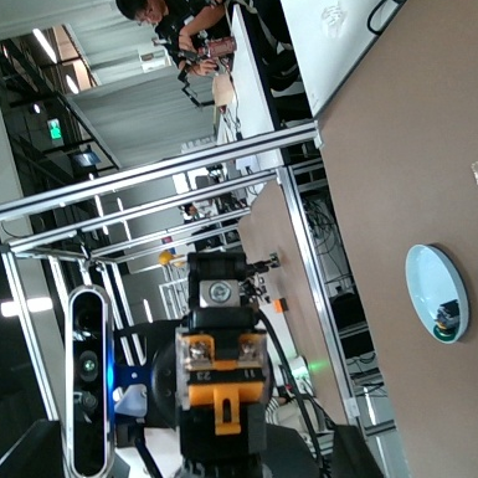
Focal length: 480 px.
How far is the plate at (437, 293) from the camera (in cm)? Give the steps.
True span ≈ 17.5 cm
Edges: (421, 245), (454, 341)
Span in the image = √((454 - 421)² + (341 - 245)²) = 102 px
Depth = focal length · true span / span in the image = 480 · 17.5 / 102 = 82.4 cm
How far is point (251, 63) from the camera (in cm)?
210.8
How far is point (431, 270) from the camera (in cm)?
84.5
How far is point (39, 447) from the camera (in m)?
0.133
